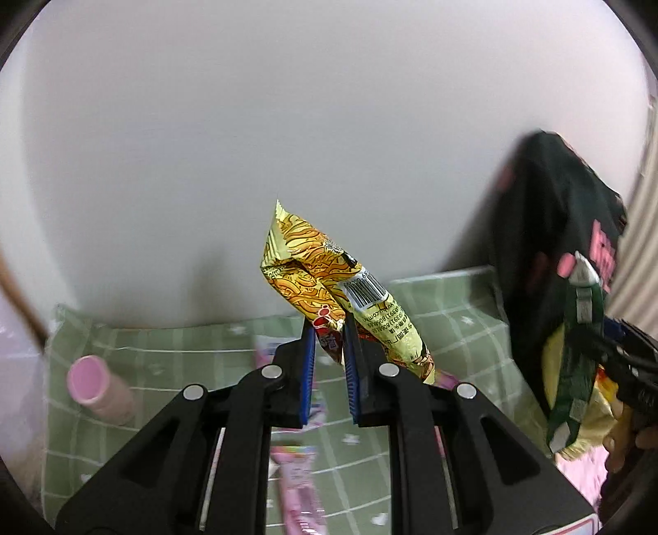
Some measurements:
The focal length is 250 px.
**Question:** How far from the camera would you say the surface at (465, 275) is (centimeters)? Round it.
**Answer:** Approximately 30 centimeters.

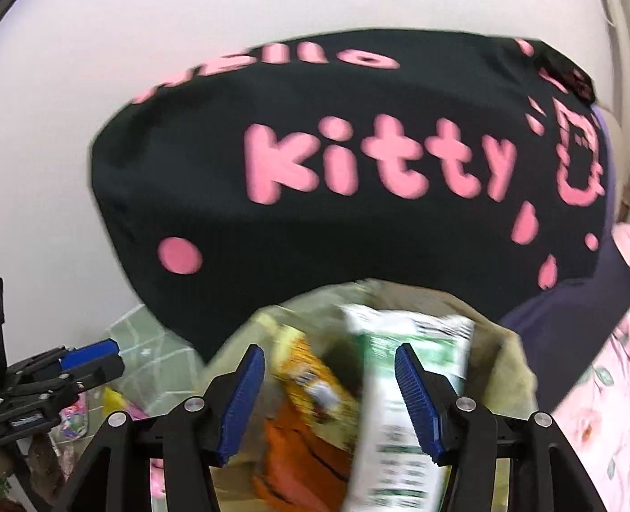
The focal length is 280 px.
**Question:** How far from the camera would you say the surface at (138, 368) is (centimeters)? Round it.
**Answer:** Approximately 28 centimeters.

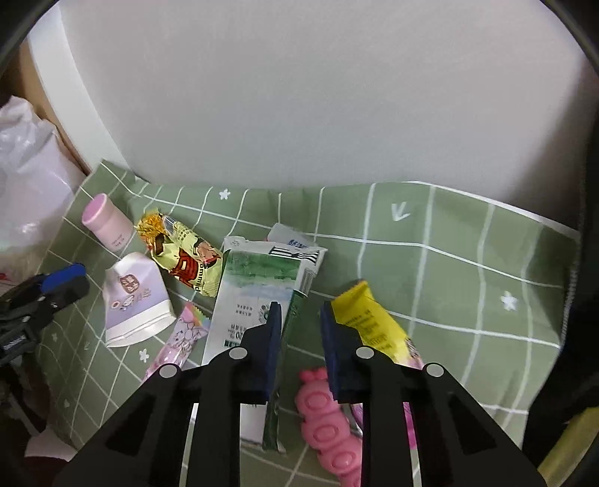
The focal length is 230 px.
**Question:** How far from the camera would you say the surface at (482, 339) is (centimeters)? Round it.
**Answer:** Approximately 10 centimeters.

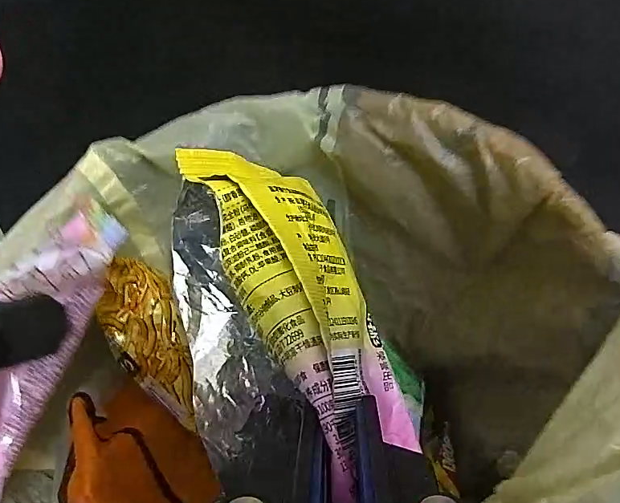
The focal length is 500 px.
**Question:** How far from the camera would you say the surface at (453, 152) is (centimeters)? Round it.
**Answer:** Approximately 13 centimeters.

